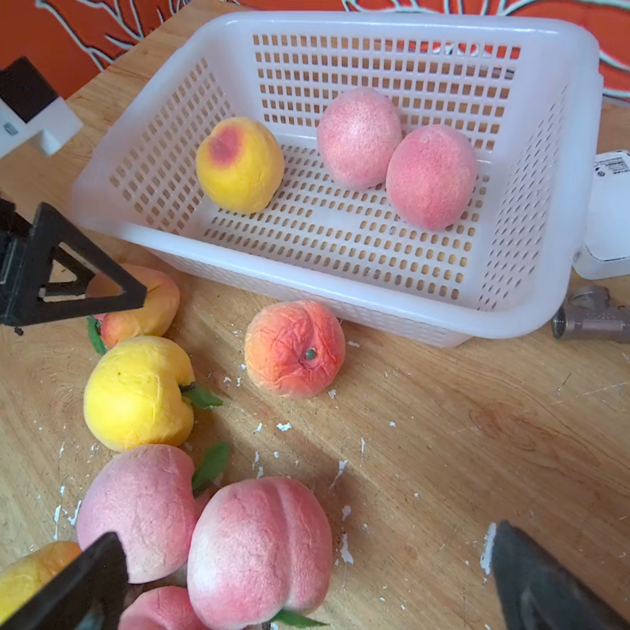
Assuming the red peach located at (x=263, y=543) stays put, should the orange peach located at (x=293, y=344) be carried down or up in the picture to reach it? down
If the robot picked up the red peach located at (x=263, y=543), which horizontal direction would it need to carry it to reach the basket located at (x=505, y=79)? right
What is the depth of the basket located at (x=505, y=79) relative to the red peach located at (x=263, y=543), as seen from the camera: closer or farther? farther
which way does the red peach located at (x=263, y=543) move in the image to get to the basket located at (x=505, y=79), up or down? up
